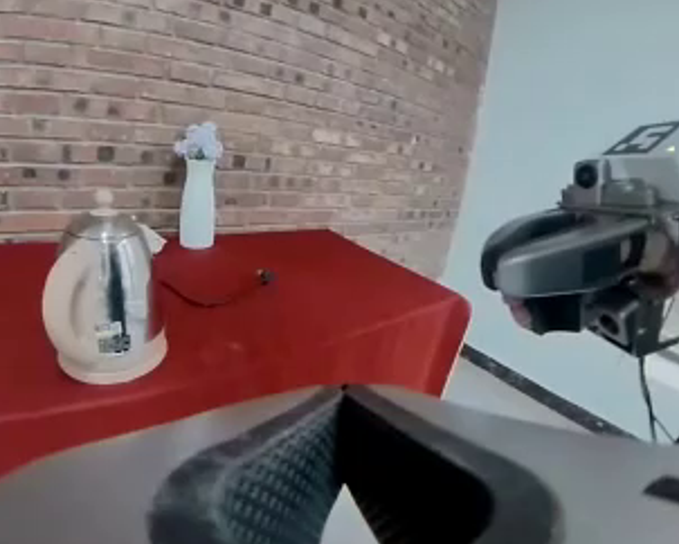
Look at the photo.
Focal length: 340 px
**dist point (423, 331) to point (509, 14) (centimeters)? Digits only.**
181

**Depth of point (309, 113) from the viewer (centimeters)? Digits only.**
105

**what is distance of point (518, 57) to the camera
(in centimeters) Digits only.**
145

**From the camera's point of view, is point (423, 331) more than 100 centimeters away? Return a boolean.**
False

